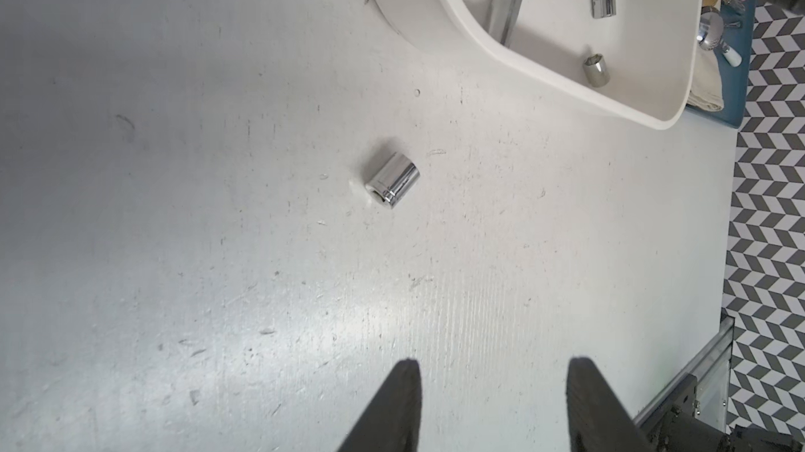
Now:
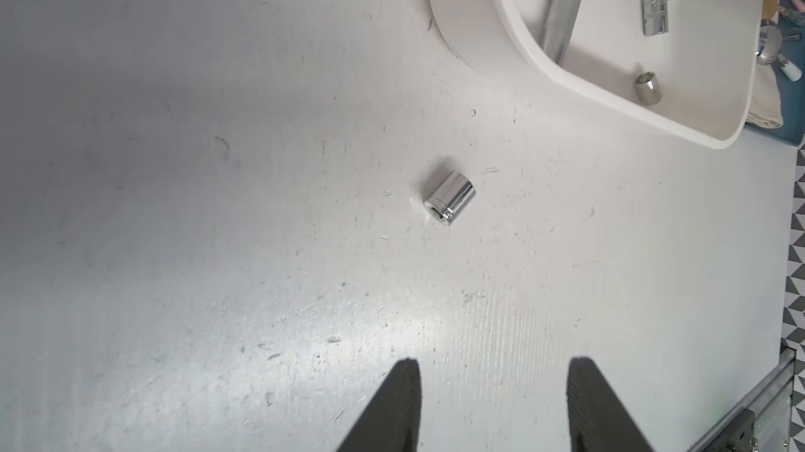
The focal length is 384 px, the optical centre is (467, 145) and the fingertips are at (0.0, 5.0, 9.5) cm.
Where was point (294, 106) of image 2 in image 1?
[213, 82]
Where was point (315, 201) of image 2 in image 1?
[241, 185]
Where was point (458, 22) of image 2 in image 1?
out of view
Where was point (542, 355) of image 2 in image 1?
[494, 335]
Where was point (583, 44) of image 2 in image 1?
[532, 25]
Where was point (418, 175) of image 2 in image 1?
[358, 156]
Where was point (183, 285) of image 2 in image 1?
[84, 280]
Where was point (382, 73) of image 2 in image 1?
[315, 49]
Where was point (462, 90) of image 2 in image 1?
[405, 69]
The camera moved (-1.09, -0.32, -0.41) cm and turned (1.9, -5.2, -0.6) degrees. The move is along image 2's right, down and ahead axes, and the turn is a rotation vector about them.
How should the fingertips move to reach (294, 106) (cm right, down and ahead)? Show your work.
Same point in image 1: (213, 82)
Lens distortion: small
Without the rotation = (213, 82) rotated by (-1.9, 5.2, 0.6) degrees = (262, 96)
Shift in x = 262 - 294 = -32 px
Pixels from centre = 262 - 467 = -205 px
Depth = (focal length * move right - pixels from centre * move ahead) / shift = (384 * (-1.09) - (-205) * (-0.41)) / (-32) = (-418.56 - 84.05) / (-32) = -502.61 / (-32) = 15.7 cm
Right of the camera = (x - centre x) * depth / focal length = (294 - 467) * 15.7 / 384 = -7.1 cm
Down from the camera = (y - centre y) * depth / focal length = (106 - 145) * 15.7 / 384 = -1.6 cm
From the fingertips = (right, down, depth) - fingertips = (-7.1, -1.6, 15.7) - (0.0, 5.0, 9.5) = (-7.1, -6.6, 6.2) cm
Between the fingers? no
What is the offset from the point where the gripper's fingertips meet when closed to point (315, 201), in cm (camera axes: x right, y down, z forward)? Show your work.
Same point in image 1: (241, 185)
Lens distortion: small
Without the rotation = (241, 185) rotated by (-1.9, 5.2, 0.6) degrees = (284, 194)
Shift in x = 284 - 315 = -31 px
Pixels from centre = 284 - 467 = -183 px
Depth = (focal length * move right - pixels from centre * move ahead) / shift = (384 * (-1.09) - (-183) * (-0.41)) / (-31) = (-418.56 - 75.03) / (-31) = -493.59 / (-31) = 15.9 cm
Right of the camera = (x - centre x) * depth / focal length = (315 - 467) * 15.9 / 384 = -6.3 cm
Down from the camera = (y - centre y) * depth / focal length = (201 - 145) * 15.9 / 384 = 2.3 cm
From the fingertips = (right, down, depth) - fingertips = (-6.3, 2.3, 15.9) - (0.0, 5.0, 9.5) = (-6.3, -2.7, 6.4) cm
Between the fingers? no
